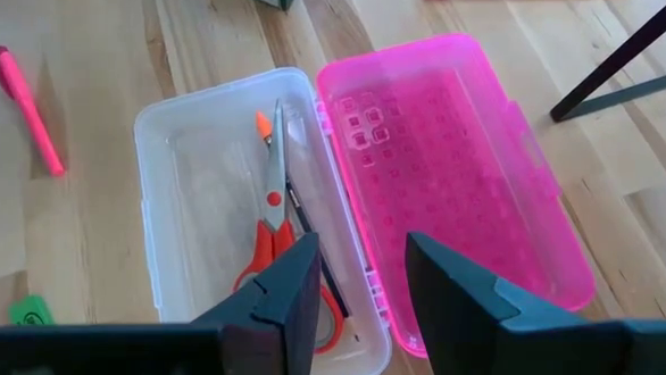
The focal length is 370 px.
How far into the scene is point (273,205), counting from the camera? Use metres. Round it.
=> Around 0.27 metres.
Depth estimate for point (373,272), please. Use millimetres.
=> About 232 millimetres from the camera.
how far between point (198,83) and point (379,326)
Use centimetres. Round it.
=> Roughly 24 centimetres in a straight line.
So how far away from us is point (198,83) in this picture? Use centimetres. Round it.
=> It's about 31 centimetres away.
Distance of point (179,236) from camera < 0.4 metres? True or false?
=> True
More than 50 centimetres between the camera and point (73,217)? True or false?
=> False
